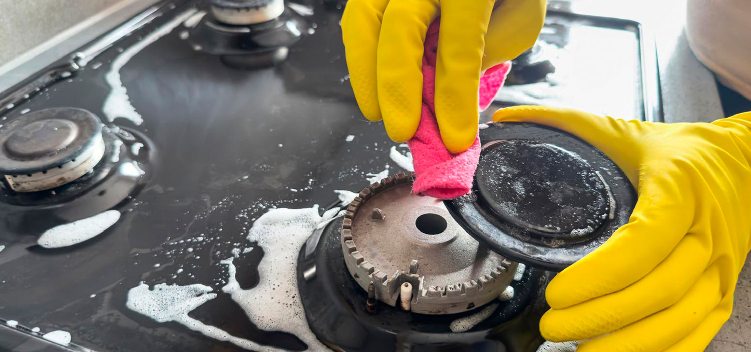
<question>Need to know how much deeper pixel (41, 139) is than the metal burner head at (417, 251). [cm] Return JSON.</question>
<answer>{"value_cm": 6.9}</answer>
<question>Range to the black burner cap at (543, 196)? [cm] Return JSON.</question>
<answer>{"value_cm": 29.6}</answer>
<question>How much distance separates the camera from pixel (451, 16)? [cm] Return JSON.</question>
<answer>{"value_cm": 31.8}</answer>
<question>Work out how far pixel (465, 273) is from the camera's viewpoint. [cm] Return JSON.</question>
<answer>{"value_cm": 31.3}</answer>
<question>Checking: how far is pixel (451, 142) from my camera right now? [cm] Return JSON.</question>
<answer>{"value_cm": 30.7}</answer>
